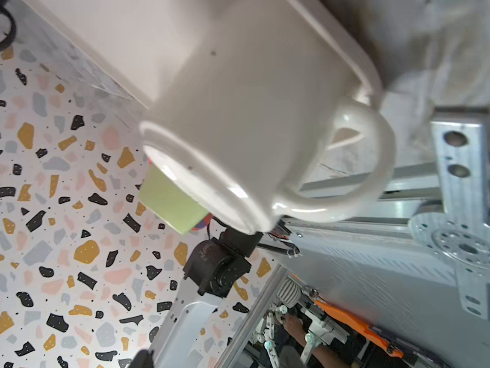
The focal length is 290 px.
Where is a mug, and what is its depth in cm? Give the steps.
Position in the image: (240, 128)
Endpoints: (192, 54), (353, 216)
Span in pixels = √((353 - 192)² + (216 - 54)²) = 228 px
Actual span ≈ 9.3 cm
Depth = focal length × actual span / span in pixels = 290 × 9.3 / 228 = 11.8 cm
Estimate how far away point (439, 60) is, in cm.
10.7
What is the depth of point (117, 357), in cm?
80.3
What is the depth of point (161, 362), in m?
0.47
